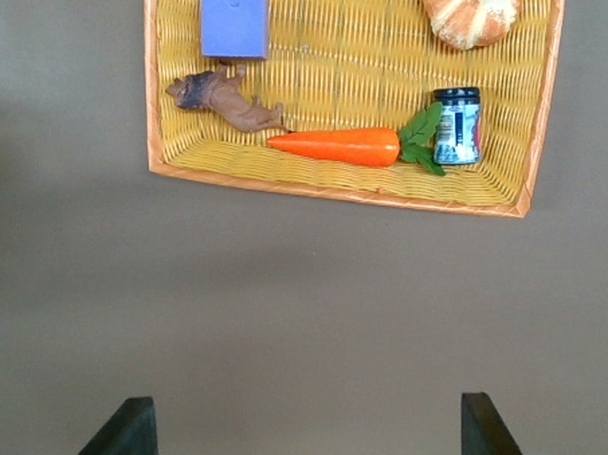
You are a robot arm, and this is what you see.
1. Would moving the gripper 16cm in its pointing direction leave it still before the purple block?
yes
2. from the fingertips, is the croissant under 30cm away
no
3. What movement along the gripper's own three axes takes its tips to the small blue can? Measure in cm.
About 13.0cm to the right, 8.8cm up and 38.6cm forward.
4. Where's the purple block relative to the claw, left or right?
That's left.
